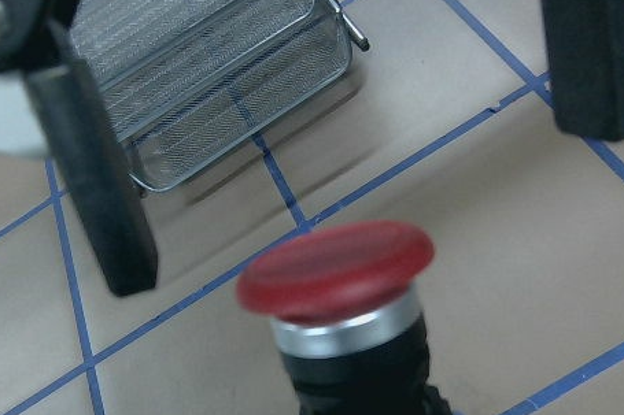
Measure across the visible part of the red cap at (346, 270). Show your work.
True span ≈ 3.7 cm
Edges: (240, 301), (433, 246)
Apparent span = sqrt((433 - 240)^2 + (301 - 246)^2) = 201 px
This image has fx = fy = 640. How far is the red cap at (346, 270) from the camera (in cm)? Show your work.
Distance from the camera = focal length * true span / apparent span = 640 * 3.7 / 201 = 11.8 cm
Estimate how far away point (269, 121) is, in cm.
63.6
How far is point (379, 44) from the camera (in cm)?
65.0
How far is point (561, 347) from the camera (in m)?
0.446
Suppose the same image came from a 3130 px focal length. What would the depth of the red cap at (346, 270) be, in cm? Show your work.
Distance from the camera = focal length * true span / apparent span = 3130 * 3.7 / 201 = 57.6 cm
